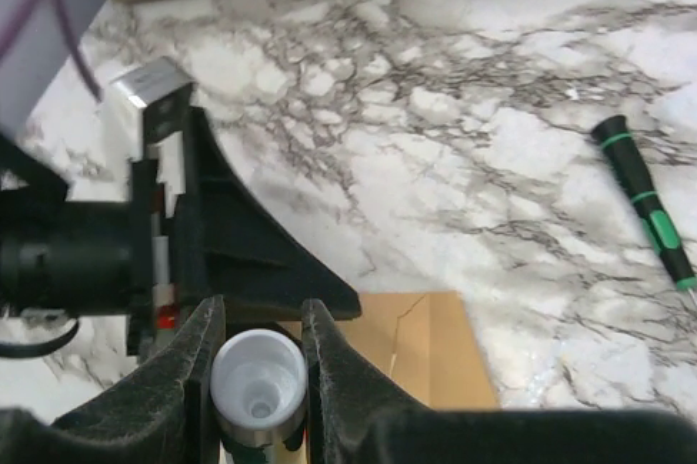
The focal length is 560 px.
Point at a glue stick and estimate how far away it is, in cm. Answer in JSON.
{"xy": [257, 386], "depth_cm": 11.1}
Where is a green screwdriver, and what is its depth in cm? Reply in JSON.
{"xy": [613, 137], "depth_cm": 30.0}
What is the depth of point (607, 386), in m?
0.274
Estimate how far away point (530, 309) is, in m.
0.302
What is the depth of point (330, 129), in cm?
39.8
